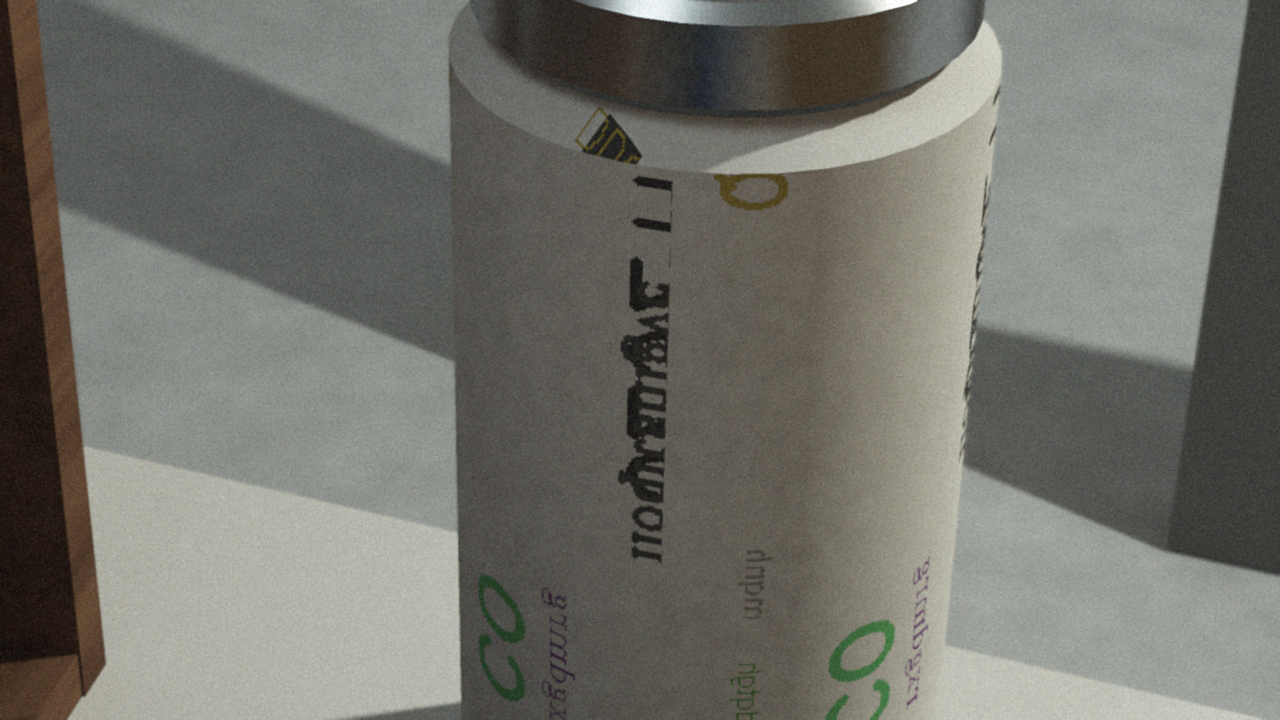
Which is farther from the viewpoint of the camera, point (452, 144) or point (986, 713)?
point (986, 713)

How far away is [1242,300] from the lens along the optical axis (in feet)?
5.546

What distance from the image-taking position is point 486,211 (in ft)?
1.145

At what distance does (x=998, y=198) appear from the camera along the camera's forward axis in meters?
2.211

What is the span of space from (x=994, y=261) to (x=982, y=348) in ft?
0.429

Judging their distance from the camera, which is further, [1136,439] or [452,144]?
[1136,439]

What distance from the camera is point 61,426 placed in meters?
0.425

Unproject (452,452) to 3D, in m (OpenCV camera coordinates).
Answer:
(-0.129, 0.064, 1.885)

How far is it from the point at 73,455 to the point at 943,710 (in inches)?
5.78

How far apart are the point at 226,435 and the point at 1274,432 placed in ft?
2.318

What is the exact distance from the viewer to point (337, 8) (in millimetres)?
2494

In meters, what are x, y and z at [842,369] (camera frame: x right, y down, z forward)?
(0.026, 0.001, 0.346)

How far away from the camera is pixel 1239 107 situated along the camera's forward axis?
1628mm

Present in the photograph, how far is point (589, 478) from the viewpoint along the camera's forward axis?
35.6 centimetres

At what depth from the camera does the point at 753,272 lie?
1.098ft

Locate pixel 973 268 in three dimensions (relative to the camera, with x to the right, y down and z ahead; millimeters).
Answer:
(44, -12, 360)

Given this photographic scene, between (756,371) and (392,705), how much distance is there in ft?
0.436

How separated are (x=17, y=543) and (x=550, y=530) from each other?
0.113 metres

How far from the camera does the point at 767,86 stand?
0.325 m

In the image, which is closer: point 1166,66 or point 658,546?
point 658,546

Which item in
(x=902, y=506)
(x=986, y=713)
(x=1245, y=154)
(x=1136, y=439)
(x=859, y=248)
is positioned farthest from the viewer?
(x=1136, y=439)

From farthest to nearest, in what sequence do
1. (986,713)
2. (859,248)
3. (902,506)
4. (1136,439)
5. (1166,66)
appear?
(1166,66) > (1136,439) > (986,713) > (902,506) > (859,248)
